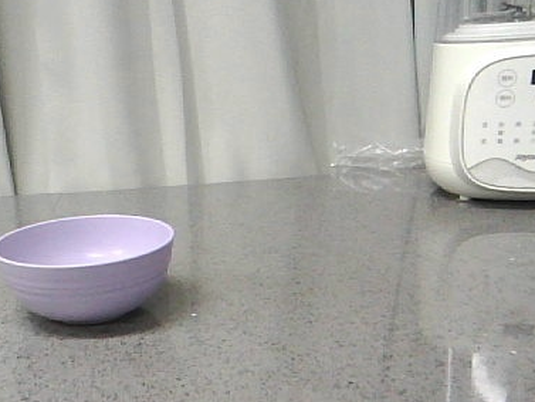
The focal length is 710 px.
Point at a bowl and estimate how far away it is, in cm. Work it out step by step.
Position in the image: (77, 269)
Endpoints: (0, 269), (166, 269)
Size in pixels = 166 − 0 = 166 px
Physical size ≈ 11.5 cm
Distance = focal length × physical size / size in pixels = 710 × 11.5 / 166 = 49.2 cm
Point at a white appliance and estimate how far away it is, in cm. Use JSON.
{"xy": [527, 122], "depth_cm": 70.2}
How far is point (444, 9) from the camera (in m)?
0.843
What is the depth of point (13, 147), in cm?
96.1
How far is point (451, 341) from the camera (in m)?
0.460
